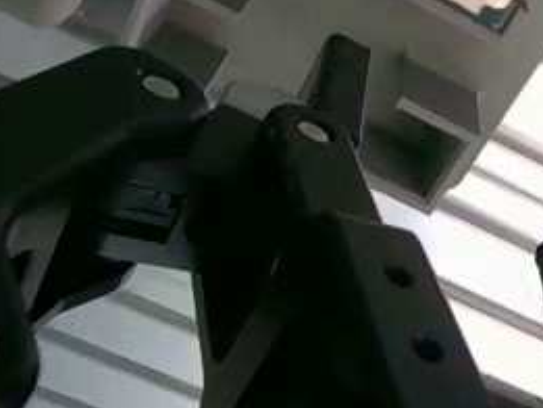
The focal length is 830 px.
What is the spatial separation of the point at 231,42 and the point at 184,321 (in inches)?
5.87

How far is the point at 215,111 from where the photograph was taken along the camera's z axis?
11.8 cm

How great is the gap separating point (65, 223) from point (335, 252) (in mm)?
33

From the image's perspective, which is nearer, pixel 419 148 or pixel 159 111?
pixel 159 111

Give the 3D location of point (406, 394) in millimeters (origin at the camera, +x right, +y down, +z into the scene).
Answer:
(12, 16, 71)

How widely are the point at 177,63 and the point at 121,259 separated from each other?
0.21m

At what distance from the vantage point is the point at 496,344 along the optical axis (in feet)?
1.27

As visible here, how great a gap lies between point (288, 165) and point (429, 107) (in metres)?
0.20

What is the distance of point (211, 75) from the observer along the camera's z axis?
31.4 cm

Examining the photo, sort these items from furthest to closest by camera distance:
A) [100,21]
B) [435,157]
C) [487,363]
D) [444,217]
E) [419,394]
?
[487,363] > [444,217] > [100,21] > [435,157] > [419,394]

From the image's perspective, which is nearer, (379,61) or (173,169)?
(173,169)

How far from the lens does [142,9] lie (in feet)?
0.93

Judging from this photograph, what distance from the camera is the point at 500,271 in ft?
1.20

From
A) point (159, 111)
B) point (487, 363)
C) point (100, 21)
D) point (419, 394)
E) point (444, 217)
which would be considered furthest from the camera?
point (487, 363)

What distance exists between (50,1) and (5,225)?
0.367 feet

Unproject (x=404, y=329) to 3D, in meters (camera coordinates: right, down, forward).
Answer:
(0.013, 0.012, 0.078)

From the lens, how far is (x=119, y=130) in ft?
0.32

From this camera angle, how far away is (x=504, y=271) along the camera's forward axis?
0.36 metres

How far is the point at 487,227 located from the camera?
0.35 meters

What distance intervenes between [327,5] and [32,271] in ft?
0.78

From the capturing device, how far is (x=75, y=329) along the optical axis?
0.42 m

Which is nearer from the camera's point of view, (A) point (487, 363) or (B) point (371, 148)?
(B) point (371, 148)

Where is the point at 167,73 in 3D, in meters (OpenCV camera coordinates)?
(-0.013, -0.017, 0.113)
